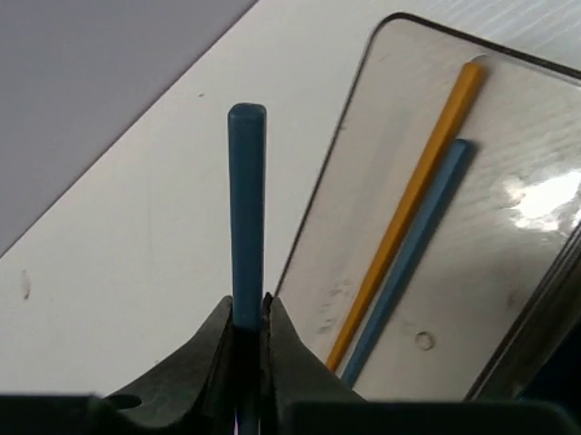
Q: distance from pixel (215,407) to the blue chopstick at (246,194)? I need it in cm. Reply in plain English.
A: roughly 4.4 centimeters
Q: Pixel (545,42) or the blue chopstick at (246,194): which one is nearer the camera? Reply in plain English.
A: It's the blue chopstick at (246,194).
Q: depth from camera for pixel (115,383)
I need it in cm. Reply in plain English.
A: Approximately 41.8 centimeters.
